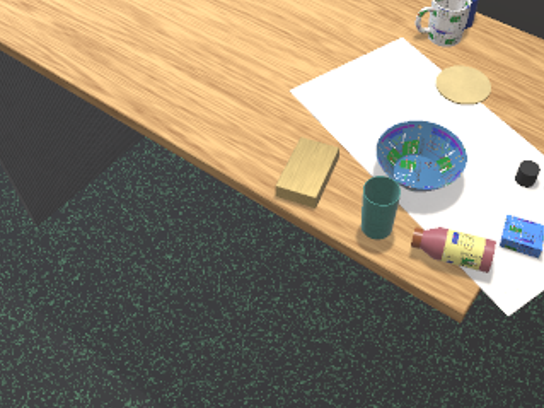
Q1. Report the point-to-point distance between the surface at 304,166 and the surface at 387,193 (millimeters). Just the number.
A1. 149

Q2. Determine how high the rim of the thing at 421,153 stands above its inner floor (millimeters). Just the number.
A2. 49

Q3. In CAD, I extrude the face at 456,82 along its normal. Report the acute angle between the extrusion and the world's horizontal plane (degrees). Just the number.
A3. 90

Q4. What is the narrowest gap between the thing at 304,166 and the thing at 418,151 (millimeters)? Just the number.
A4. 65

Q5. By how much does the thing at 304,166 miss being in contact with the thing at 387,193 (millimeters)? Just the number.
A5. 74

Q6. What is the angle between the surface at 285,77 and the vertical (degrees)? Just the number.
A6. 90

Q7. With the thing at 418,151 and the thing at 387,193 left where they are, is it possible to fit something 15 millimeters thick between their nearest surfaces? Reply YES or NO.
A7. YES

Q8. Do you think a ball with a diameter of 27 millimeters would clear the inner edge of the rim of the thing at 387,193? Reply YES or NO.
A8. YES

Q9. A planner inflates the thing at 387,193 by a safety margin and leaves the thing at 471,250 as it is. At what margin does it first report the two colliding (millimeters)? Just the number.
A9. 33

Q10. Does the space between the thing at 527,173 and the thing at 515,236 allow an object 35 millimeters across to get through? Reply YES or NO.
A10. YES

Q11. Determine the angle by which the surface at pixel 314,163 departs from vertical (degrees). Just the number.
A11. 90

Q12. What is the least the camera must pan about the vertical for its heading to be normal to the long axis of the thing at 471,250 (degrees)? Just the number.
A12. 19

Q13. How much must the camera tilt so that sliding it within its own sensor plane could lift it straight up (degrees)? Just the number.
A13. 53

